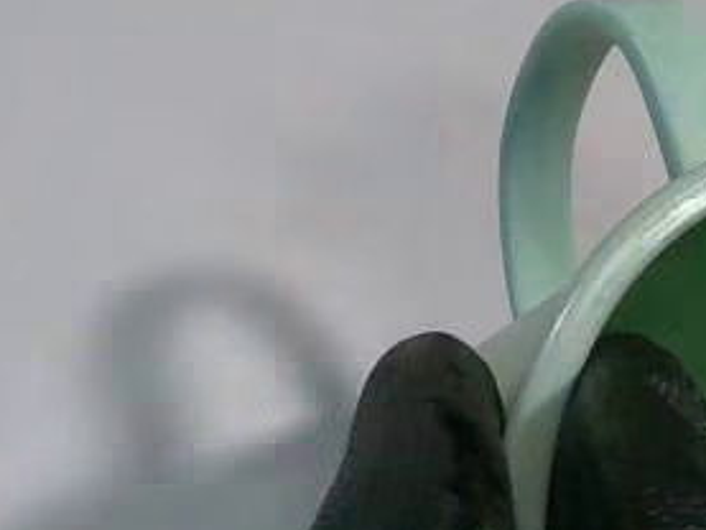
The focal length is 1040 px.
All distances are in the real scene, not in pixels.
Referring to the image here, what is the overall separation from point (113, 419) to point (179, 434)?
0.037ft

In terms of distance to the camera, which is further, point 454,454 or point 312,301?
point 312,301

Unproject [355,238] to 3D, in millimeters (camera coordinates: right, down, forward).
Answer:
(1, -5, 208)

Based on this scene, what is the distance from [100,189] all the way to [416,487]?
140 millimetres

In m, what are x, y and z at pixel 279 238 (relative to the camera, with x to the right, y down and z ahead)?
(-0.014, -0.005, 0.202)

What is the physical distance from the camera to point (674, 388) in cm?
7.7

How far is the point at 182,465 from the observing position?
6.91 inches

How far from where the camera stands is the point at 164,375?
0.18 m

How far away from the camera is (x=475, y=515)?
6.3cm

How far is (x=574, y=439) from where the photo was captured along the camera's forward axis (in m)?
0.08

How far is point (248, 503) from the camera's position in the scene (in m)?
0.18

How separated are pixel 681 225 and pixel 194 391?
10.8cm

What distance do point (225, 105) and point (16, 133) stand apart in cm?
4.1

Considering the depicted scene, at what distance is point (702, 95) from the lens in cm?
10.8

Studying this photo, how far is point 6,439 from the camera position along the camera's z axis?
16.7 centimetres

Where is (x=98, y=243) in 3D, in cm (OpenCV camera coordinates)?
(-4.5, -0.4, 18.7)

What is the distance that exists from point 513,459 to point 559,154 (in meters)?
0.08

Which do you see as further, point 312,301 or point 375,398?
point 312,301

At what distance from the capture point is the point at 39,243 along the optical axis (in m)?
0.18

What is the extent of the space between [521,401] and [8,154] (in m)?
0.13
